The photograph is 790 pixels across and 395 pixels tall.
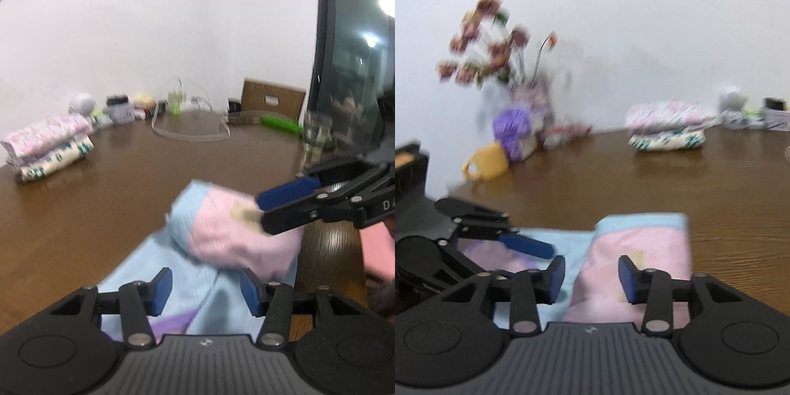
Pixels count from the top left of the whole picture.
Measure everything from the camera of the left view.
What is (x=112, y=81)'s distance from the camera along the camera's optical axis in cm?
71.9

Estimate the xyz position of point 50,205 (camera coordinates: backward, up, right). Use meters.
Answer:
(-0.282, -0.008, -0.219)

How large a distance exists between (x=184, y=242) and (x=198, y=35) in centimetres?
124.6

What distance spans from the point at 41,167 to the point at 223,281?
386 millimetres

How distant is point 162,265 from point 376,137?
1838 mm

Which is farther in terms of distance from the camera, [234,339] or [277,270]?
[277,270]

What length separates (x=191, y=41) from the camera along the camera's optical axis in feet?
3.24

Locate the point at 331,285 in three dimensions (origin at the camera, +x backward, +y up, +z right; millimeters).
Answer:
(-184, -87, 136)

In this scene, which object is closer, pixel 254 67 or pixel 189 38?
pixel 189 38

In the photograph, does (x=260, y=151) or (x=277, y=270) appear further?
(x=260, y=151)

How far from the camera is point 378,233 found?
650 millimetres

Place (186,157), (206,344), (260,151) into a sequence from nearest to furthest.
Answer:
(206,344)
(186,157)
(260,151)

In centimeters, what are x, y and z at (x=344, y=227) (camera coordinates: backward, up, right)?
(-27.2, -3.9, 21.3)

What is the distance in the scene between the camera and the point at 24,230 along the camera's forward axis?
231 millimetres

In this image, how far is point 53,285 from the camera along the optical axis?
0.17 m

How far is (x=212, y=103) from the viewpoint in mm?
1372

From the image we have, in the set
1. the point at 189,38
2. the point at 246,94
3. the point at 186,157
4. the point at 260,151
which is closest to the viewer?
the point at 186,157

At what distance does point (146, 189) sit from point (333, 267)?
0.895 feet

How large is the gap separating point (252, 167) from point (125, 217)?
0.872ft

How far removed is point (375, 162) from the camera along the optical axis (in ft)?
0.45

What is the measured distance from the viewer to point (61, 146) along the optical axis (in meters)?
0.39

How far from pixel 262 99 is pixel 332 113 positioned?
2.188ft

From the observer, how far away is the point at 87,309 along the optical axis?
0.235 ft
